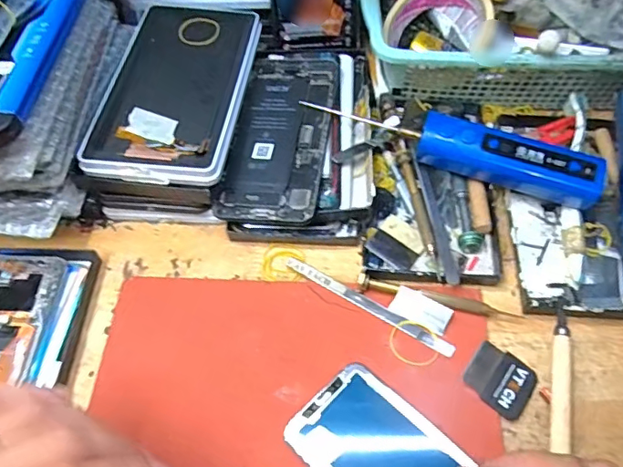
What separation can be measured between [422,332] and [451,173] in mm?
131

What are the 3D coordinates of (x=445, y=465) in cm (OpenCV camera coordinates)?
(7.7, 13.3, 29.5)

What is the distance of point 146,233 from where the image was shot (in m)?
0.400

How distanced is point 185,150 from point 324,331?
16.0cm

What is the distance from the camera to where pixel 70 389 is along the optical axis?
0.329m

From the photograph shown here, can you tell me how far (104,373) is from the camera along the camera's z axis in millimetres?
337

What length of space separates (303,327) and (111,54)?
26.9 centimetres

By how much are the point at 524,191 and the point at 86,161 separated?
1.069 feet

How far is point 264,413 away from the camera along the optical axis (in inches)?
12.64

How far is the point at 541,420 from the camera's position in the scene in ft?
1.050

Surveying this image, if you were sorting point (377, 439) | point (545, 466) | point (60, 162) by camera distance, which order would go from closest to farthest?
point (545, 466)
point (377, 439)
point (60, 162)

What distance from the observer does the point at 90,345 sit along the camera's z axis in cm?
35.1

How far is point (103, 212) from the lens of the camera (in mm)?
400

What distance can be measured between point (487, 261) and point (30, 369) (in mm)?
315

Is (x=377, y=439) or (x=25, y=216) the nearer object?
(x=377, y=439)

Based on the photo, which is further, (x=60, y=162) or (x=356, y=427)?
(x=60, y=162)

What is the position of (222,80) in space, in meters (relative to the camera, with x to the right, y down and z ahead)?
(-0.069, -0.118, 0.401)

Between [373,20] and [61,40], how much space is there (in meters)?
0.229

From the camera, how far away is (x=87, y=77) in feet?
1.260

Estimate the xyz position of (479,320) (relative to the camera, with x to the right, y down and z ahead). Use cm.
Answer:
(11.3, 5.9, 34.7)

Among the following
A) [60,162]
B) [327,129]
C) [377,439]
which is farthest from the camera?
[327,129]

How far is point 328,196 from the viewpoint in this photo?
37.8 centimetres

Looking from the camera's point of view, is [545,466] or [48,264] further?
[48,264]
